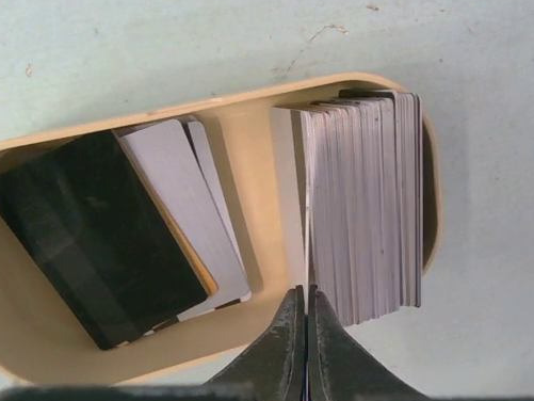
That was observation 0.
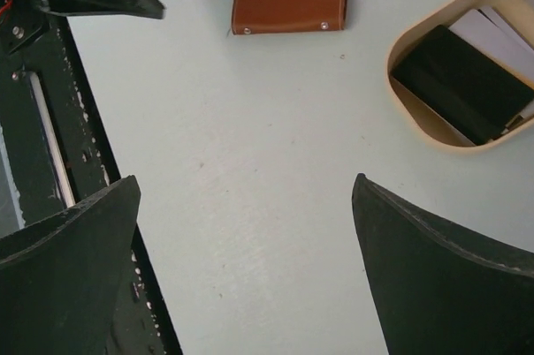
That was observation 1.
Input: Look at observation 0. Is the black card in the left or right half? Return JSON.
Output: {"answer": "left"}
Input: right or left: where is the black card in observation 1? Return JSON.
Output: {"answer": "right"}
